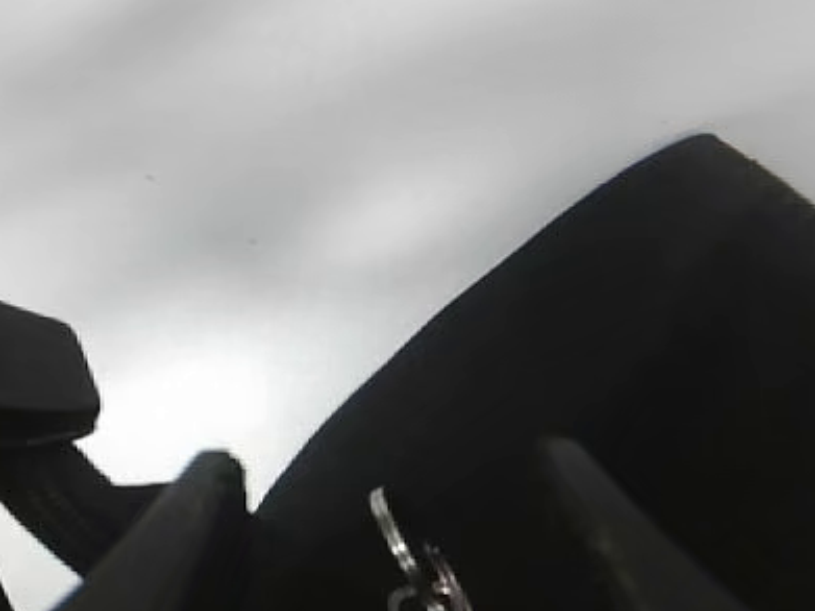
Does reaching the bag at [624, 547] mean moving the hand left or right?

right

